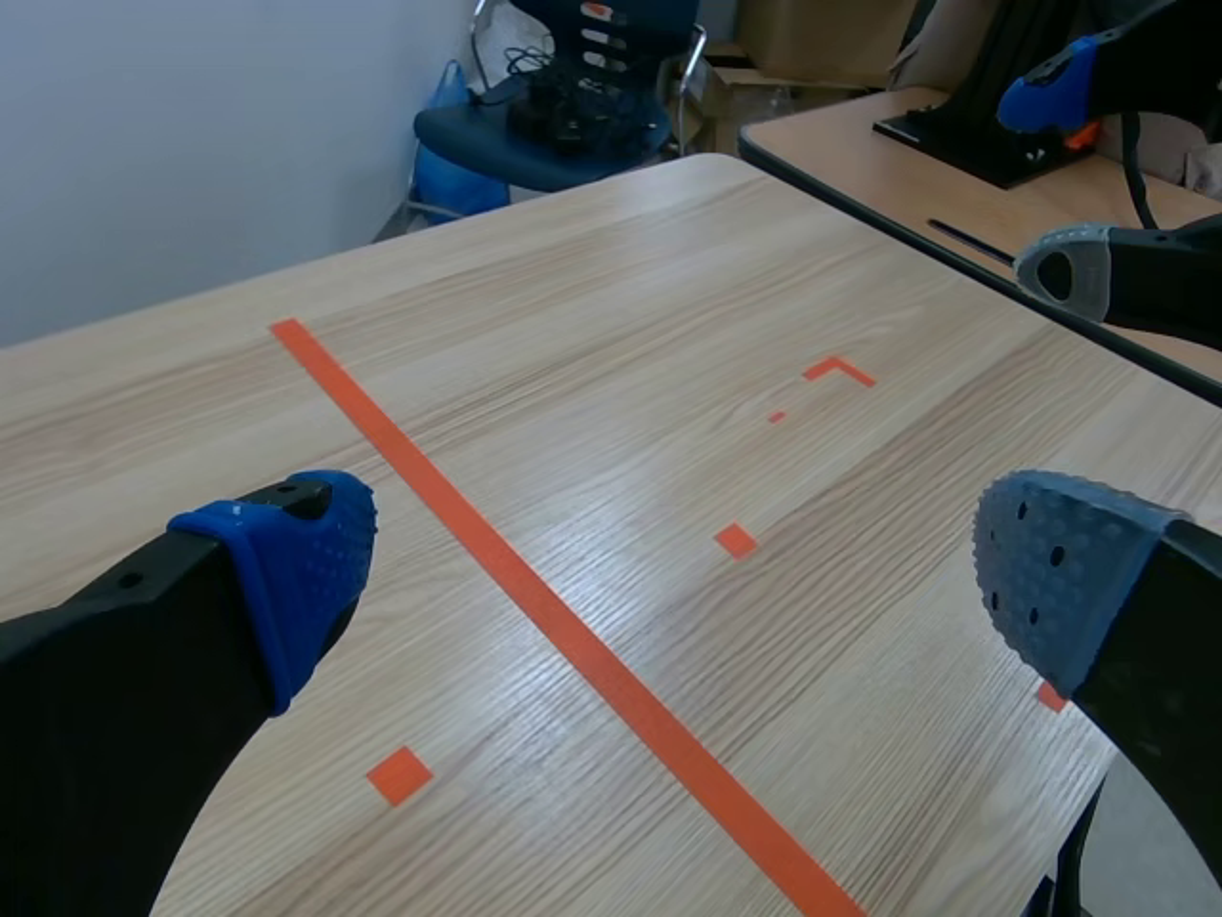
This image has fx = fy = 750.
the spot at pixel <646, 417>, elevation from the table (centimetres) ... 0
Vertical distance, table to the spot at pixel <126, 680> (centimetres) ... 25
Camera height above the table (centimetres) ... 32
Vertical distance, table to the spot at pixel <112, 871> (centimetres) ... 24
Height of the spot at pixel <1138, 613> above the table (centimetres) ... 26
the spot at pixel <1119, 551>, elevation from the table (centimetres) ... 26
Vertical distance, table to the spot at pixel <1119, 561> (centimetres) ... 26
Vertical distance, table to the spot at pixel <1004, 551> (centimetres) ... 25
